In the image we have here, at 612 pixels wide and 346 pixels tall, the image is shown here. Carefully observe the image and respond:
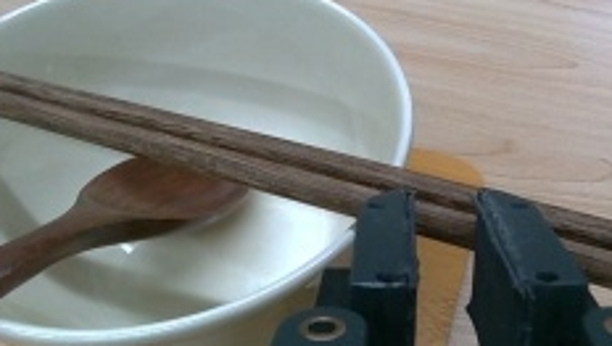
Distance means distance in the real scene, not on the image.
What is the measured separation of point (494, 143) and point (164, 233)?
5.32 inches

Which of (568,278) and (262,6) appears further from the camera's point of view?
(262,6)

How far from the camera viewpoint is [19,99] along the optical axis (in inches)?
5.74

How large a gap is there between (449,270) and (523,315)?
117 mm

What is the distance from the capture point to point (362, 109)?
6.55 inches

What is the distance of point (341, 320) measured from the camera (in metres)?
0.070

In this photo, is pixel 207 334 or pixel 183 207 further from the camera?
pixel 183 207

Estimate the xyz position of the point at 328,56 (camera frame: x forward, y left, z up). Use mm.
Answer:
(175, -7, 35)

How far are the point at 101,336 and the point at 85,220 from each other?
4.1 cm

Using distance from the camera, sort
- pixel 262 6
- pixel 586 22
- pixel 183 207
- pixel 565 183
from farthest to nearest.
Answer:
pixel 586 22 → pixel 565 183 → pixel 262 6 → pixel 183 207

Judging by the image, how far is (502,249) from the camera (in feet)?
0.262

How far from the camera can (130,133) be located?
0.128m

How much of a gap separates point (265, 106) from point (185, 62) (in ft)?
0.093

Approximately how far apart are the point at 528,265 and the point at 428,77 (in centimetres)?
18.9

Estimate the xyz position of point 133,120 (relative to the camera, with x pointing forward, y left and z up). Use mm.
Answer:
(131, 36, 11)

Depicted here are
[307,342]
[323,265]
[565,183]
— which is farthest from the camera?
[565,183]

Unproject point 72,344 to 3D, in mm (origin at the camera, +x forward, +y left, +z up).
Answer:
(104, 40, -30)

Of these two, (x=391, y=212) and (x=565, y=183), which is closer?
(x=391, y=212)

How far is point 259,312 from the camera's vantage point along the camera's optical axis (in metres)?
0.100

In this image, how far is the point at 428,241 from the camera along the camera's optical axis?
0.628 feet

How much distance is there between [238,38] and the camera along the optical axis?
0.622 feet

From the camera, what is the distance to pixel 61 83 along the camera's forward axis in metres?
0.182

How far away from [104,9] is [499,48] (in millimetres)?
171
